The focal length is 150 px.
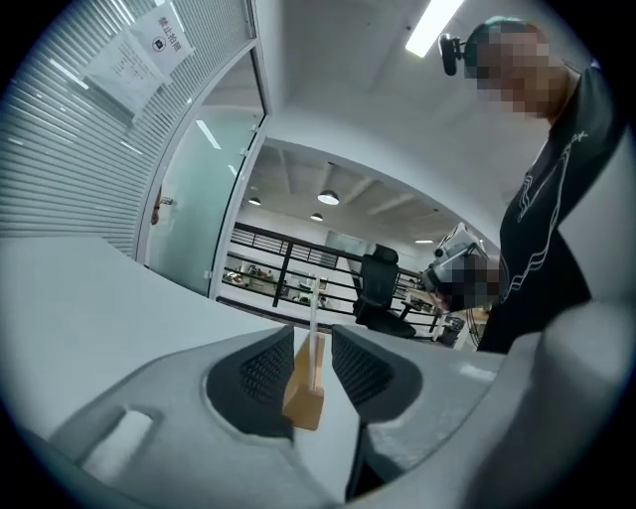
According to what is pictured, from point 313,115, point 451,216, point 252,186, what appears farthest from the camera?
point 252,186

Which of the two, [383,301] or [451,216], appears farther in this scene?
[451,216]

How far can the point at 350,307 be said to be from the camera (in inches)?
80.69

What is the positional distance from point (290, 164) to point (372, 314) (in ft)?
15.199

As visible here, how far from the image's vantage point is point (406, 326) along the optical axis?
4.128ft

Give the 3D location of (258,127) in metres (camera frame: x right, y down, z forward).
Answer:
(-0.651, -1.439, 1.375)

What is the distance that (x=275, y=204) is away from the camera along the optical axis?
5.482m

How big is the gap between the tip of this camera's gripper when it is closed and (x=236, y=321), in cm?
22.3

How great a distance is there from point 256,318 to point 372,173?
86.97 inches

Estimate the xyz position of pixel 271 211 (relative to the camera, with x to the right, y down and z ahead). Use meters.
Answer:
(-1.706, -1.620, 5.636)

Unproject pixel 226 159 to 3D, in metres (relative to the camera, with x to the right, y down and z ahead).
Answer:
(-0.972, -1.015, 1.342)

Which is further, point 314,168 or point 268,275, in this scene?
point 314,168

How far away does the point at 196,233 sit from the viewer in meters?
1.362

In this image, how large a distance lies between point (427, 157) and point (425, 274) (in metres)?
2.807

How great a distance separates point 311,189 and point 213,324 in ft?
19.580

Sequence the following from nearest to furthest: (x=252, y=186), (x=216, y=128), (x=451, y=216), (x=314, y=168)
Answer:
(x=216, y=128) → (x=451, y=216) → (x=314, y=168) → (x=252, y=186)

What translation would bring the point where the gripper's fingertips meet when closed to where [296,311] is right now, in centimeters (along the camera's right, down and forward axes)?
(-25.2, 71.3, 175.5)

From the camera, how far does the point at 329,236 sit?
20.158 ft

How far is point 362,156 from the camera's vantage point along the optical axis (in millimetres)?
1744

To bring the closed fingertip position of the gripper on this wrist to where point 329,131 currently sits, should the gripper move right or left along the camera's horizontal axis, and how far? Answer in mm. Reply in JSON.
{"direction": "right", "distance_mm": 177}

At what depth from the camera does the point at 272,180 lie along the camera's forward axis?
17.202 feet

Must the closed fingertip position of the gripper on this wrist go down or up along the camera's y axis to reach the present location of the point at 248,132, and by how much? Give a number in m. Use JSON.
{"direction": "up", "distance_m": 1.409}

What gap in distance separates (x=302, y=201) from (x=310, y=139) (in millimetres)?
4017

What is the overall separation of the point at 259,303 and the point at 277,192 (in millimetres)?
4800

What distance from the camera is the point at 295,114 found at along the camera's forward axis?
1.611 metres

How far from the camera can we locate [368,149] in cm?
174.9
